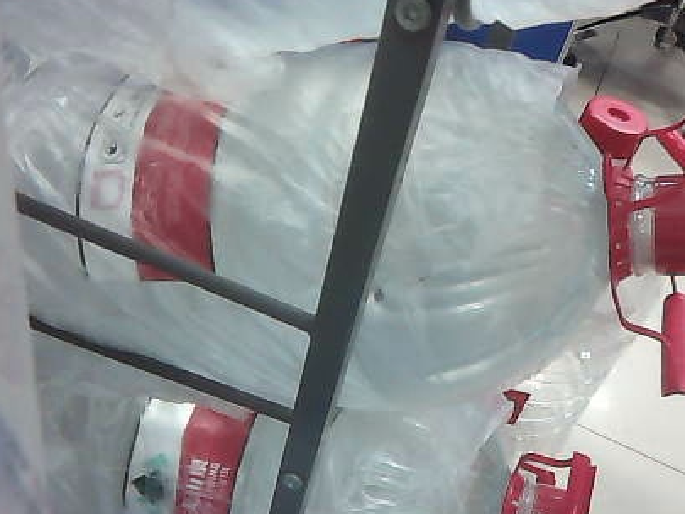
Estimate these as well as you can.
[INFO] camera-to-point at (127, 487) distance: 23.9 inches
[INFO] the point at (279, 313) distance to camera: 14.6 inches
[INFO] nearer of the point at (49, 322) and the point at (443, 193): The point at (443, 193)
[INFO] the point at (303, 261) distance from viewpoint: 15.3 inches
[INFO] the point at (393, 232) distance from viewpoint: 15.0 inches
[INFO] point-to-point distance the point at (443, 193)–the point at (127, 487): 14.7 inches
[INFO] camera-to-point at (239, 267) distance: 16.2 inches
